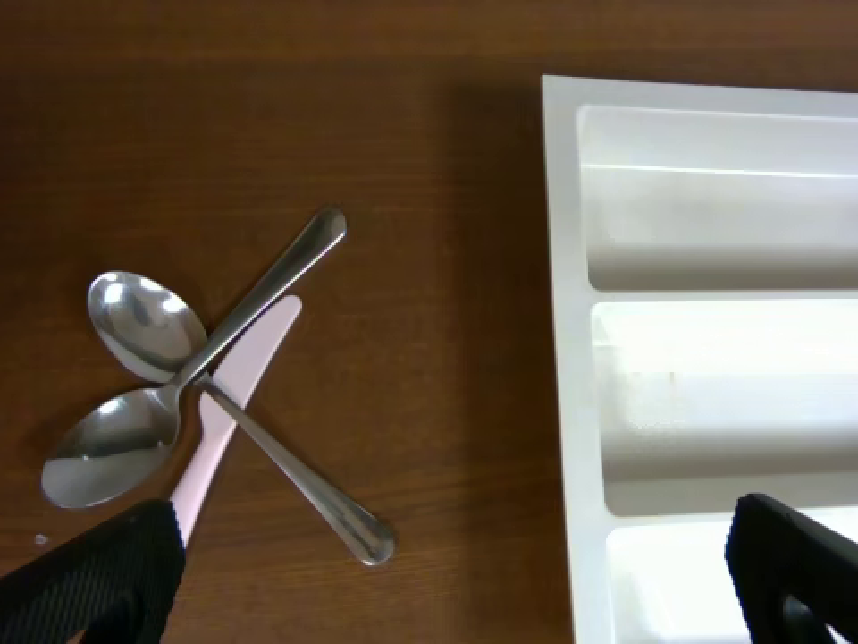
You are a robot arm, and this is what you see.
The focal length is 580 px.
**By how much should the gripper move forward to bring its tips level with the white container seen at (789,226)? A rough figure will do.**
around 11 in

**Let me know the depth of the metal utensil seen at (149,328). A rough figure will do.**
around 11 in

**does the tool need to go right to center on the metal utensil seen at (149,328)
Yes or no?**
no

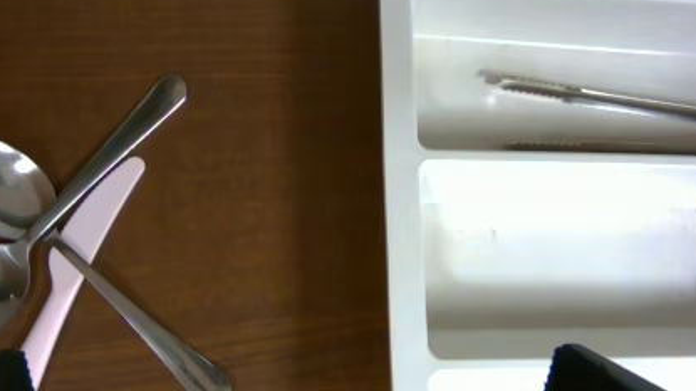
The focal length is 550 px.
**By how much should the gripper move forward to bring its tips level with the white container seen at (648,257)? A rough figure will do.**
around 8 in

**does the tool need to go right to center on the white container seen at (648,257)
Yes or no?**
yes

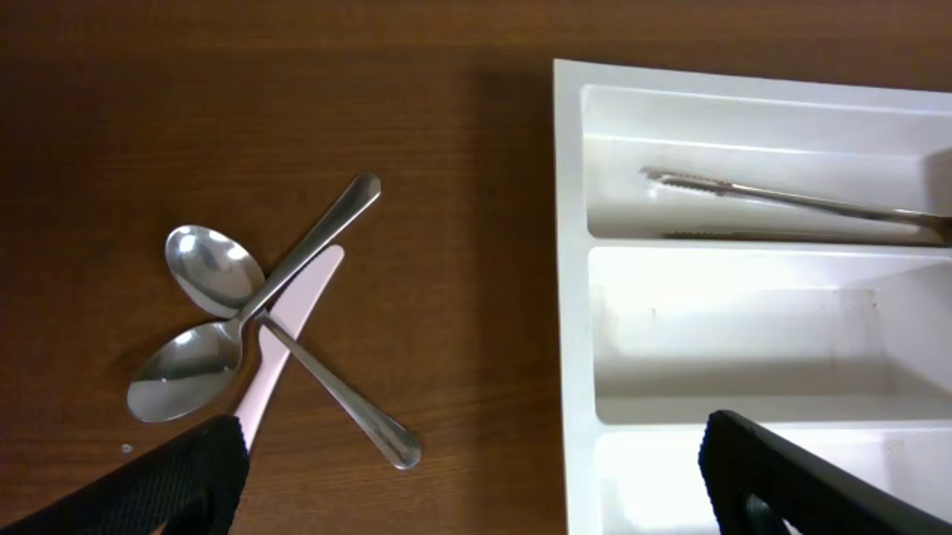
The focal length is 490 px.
**By how much should the gripper move forward to bring its tips level with the thin metal handle seen at (394,440)? A rough figure will do.**
around 5 in

**does the tool need to go right to center on the thin metal handle seen at (394,440)
Yes or no?**
no

